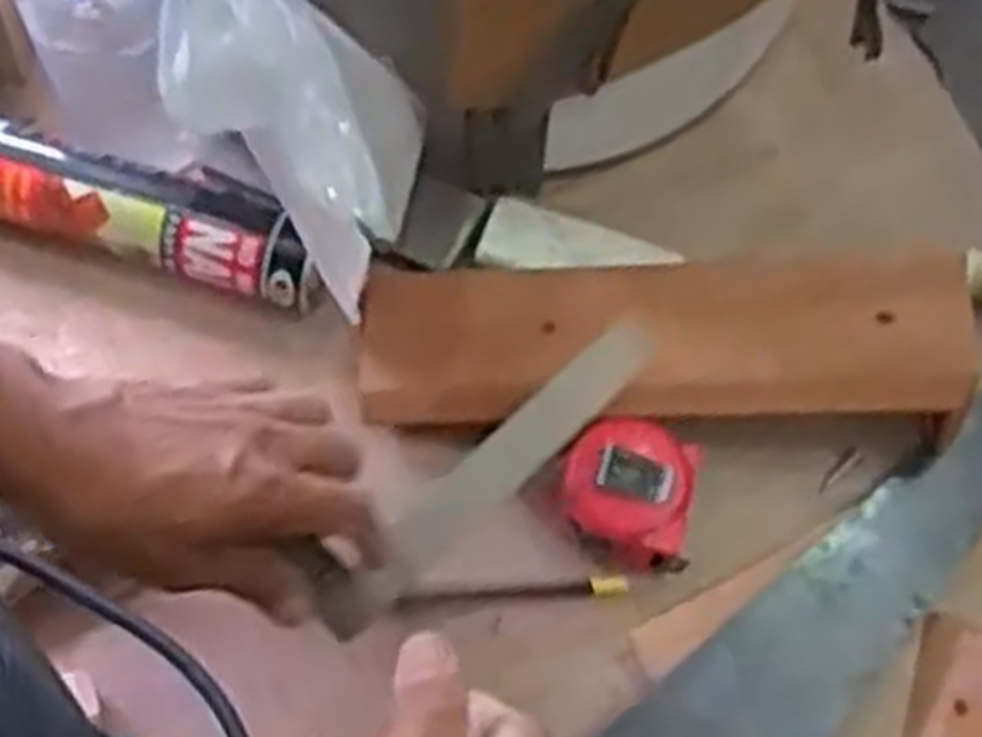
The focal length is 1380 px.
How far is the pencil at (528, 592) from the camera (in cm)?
65.0
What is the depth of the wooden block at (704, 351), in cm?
66.7
